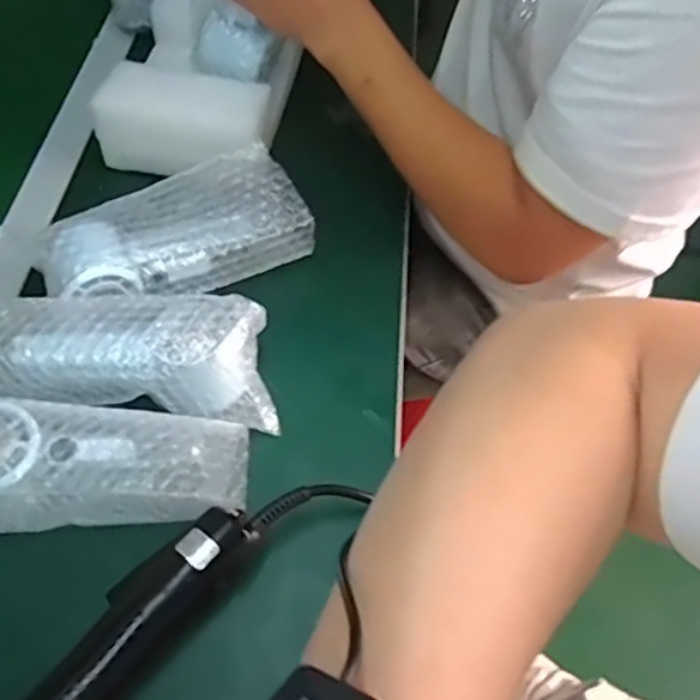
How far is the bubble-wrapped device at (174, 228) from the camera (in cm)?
50.5
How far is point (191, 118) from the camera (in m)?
0.555
